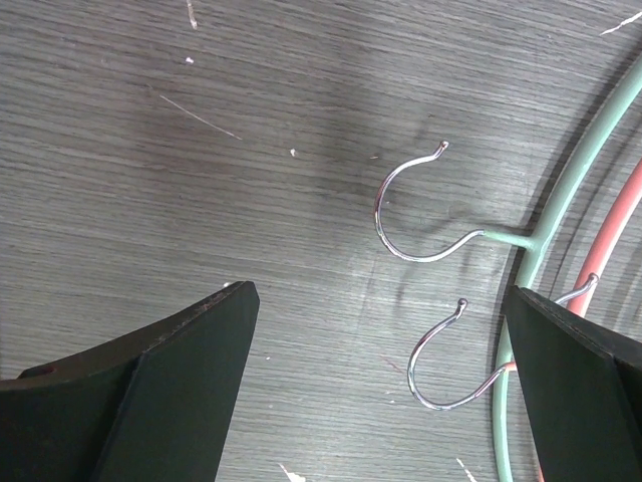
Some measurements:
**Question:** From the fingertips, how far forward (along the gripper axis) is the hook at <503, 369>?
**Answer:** Estimated 0.6 centimeters.

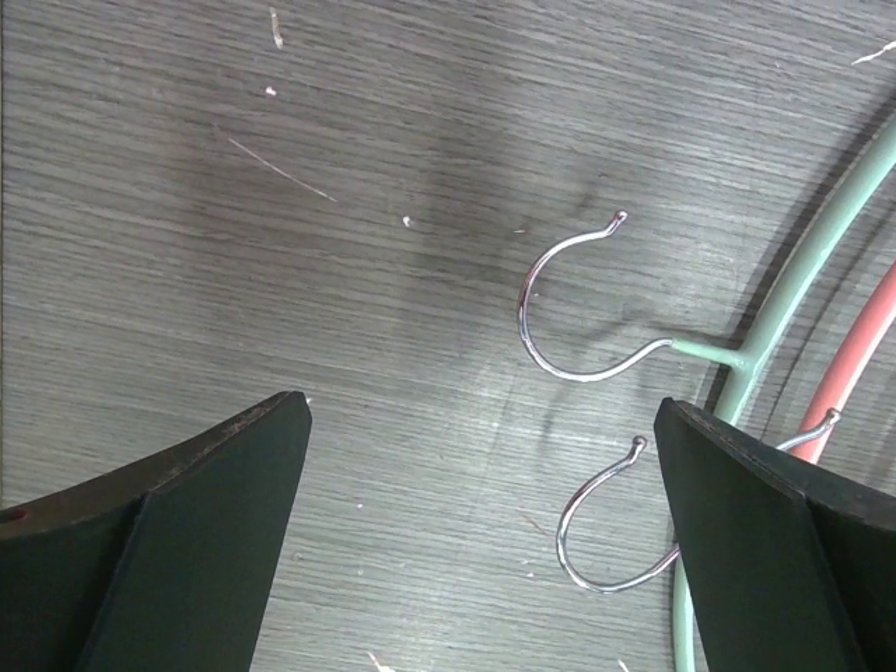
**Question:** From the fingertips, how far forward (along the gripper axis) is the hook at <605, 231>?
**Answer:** Estimated 6.0 centimeters.

